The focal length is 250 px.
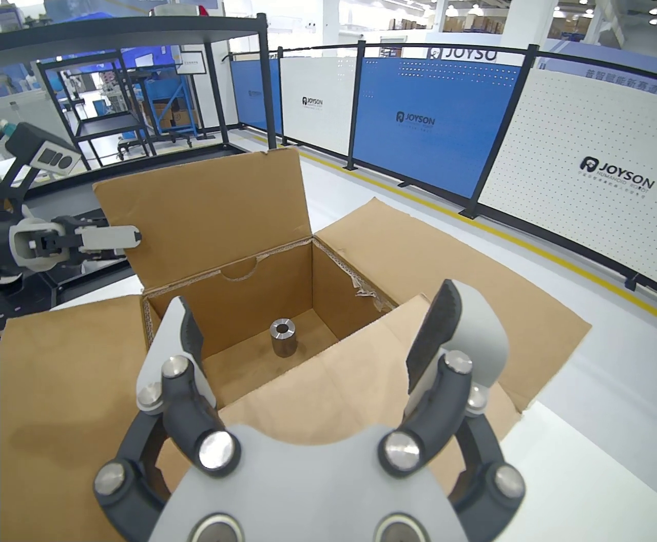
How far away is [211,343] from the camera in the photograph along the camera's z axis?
0.37m

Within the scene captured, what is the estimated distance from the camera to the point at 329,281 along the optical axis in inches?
14.56

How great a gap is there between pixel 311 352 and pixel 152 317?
22.4cm

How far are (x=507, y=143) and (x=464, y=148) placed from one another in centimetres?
30.9

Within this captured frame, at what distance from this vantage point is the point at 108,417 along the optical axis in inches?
6.65

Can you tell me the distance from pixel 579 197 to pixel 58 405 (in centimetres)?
246.0

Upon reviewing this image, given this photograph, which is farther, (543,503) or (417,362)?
(543,503)

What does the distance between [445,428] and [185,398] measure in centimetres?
7.3

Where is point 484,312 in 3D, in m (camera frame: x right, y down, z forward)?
(0.054, 0.013, 0.081)

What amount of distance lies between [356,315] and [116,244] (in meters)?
0.29

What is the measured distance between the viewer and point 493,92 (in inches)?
64.54

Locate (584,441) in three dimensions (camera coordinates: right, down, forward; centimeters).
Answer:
(34.2, 21.8, 29.0)

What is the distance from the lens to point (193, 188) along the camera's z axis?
10.45 inches

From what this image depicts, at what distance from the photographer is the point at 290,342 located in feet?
1.22

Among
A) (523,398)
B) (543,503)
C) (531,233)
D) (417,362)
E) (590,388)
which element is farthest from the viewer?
(531,233)

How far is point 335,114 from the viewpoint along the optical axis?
105.44 inches

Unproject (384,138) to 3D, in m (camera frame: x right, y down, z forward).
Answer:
(0.620, -1.349, 2.443)

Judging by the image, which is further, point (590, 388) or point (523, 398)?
point (590, 388)

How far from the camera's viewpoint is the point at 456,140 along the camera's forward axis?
1973 mm

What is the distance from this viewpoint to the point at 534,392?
191mm

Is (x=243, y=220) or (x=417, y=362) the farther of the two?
(x=243, y=220)

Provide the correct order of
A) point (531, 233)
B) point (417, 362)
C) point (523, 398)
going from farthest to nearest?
point (531, 233), point (523, 398), point (417, 362)

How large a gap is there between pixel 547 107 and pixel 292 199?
2.14m
